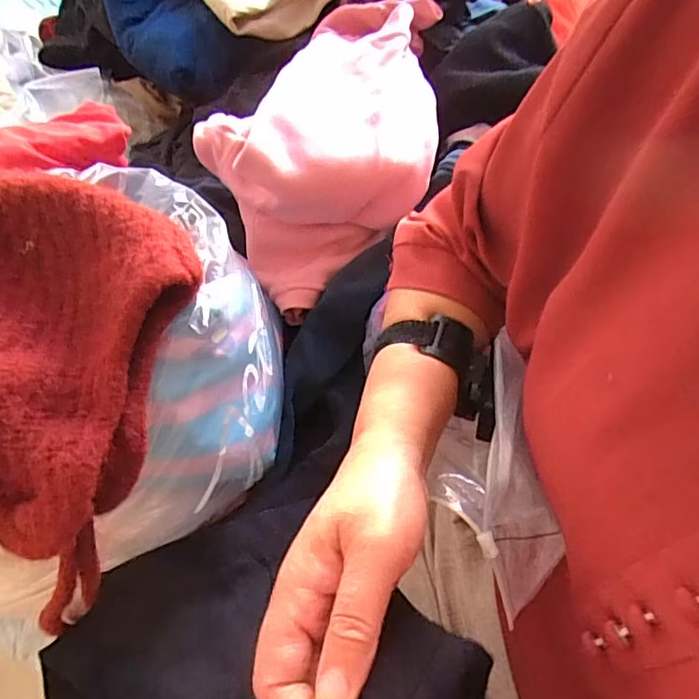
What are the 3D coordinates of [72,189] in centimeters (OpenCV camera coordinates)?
(-20.5, -11.9, 37.1)

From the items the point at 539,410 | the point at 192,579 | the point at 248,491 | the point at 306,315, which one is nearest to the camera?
the point at 539,410

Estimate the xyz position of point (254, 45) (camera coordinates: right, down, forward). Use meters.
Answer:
(-0.117, -0.374, 0.606)

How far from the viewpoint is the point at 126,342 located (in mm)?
349

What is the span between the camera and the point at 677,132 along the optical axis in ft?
0.667

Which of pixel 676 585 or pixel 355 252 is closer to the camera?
pixel 676 585

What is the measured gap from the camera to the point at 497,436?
0.306 meters

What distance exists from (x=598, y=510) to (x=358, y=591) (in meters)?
0.113

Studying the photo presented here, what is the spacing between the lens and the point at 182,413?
429 millimetres

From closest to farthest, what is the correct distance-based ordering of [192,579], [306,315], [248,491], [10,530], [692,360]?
[692,360] → [10,530] → [192,579] → [248,491] → [306,315]

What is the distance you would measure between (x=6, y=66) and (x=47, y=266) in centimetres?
42.1

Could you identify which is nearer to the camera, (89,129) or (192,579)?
(192,579)

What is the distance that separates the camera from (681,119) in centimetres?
20.1

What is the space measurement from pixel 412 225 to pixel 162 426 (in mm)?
252

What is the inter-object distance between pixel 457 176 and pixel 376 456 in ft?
0.640

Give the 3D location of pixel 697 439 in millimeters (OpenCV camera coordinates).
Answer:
(135, 34, 214)

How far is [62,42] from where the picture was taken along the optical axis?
0.678 meters

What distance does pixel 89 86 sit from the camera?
2.157 ft

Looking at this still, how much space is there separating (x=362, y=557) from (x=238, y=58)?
596 mm

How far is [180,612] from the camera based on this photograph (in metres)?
0.433

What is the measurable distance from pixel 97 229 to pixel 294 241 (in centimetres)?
22.7

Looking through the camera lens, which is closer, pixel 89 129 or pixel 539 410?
pixel 539 410

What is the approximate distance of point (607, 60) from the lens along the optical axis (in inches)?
8.57
